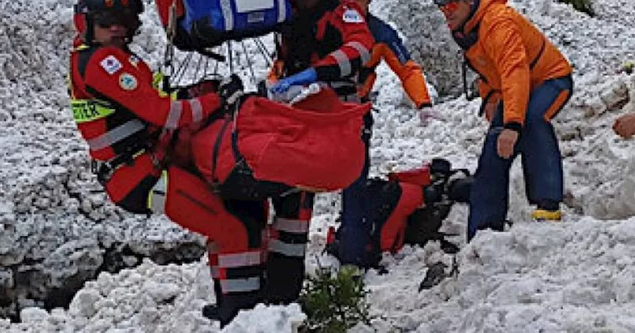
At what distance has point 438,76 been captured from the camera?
43.0 ft

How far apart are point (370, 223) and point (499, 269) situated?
1498 mm

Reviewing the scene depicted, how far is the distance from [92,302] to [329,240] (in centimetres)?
157

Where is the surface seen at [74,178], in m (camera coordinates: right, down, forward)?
(-2.14, 0.11, 9.52)

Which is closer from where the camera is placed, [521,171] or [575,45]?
[521,171]

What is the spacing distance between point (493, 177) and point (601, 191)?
148cm

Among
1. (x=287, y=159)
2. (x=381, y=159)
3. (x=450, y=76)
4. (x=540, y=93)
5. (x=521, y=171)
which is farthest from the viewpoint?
(x=450, y=76)

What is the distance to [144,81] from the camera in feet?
16.0

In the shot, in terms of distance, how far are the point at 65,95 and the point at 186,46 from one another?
6.26 meters

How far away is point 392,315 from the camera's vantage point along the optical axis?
542cm

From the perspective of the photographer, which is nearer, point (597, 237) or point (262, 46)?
point (597, 237)

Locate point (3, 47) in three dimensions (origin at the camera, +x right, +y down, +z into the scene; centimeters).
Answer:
(-323, -122, 1114)

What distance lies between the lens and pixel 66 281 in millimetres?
8777

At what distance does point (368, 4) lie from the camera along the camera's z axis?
6.45 metres

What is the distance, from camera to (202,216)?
203 inches

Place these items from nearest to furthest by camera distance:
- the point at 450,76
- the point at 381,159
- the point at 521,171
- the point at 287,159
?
the point at 287,159
the point at 521,171
the point at 381,159
the point at 450,76

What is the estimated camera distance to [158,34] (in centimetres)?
1187

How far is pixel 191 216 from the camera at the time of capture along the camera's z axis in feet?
16.9

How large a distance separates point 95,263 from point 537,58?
444cm

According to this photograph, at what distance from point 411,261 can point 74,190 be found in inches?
152

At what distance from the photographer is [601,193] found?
7.09 metres

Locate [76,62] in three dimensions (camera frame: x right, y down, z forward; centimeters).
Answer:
(-111, -48, 497)

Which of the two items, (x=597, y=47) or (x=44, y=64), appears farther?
(x=597, y=47)
